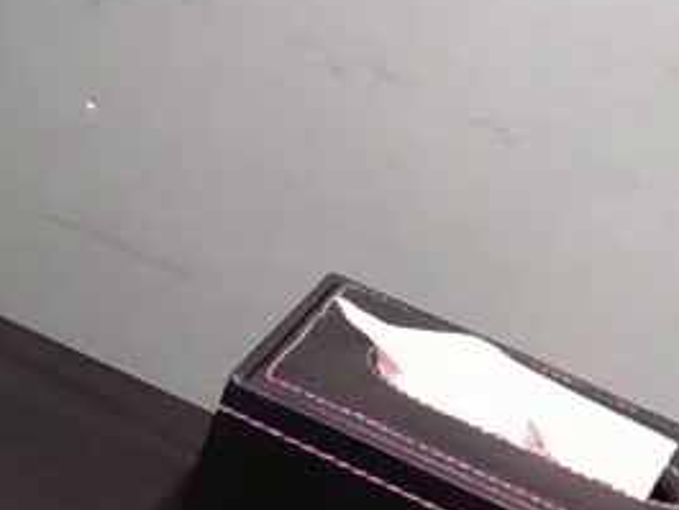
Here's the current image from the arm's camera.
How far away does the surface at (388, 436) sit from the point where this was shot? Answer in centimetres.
about 29.3 centimetres
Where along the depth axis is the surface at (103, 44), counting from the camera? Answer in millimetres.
about 708 millimetres
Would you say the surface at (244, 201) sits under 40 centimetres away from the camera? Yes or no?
no
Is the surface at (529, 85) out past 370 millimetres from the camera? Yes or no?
yes
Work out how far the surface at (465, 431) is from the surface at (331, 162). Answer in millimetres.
about 394 millimetres
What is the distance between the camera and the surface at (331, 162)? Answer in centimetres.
about 69.0 centimetres
